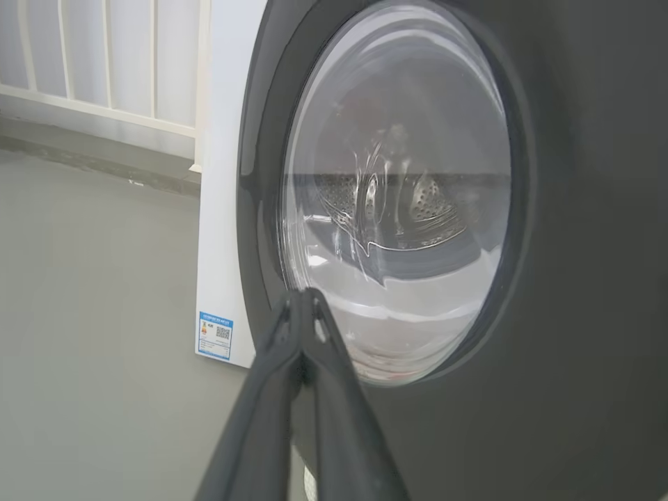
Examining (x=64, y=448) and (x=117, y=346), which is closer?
(x=64, y=448)

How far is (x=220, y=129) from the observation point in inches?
17.86

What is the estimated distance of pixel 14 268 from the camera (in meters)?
0.645

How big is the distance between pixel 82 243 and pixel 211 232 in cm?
49.2

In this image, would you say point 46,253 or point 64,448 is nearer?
point 64,448

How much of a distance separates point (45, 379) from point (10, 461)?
134 millimetres

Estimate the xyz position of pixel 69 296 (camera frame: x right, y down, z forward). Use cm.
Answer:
(-55.5, 9.6, 64.1)

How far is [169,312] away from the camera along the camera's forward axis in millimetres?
704

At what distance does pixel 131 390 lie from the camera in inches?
21.03

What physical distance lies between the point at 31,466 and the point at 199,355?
302mm

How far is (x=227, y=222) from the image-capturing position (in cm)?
52.8

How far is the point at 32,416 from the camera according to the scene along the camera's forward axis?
441 mm

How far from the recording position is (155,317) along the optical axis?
0.678 metres

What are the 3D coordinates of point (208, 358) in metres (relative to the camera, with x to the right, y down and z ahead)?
(-0.253, 0.217, 0.648)

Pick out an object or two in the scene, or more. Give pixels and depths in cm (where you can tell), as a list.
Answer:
- blue label (215,336): 63.8 cm
- white railing (85,105)

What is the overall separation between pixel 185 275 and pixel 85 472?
1.560ft

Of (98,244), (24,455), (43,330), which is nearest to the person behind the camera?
(24,455)

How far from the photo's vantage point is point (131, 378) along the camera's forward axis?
55.1 centimetres
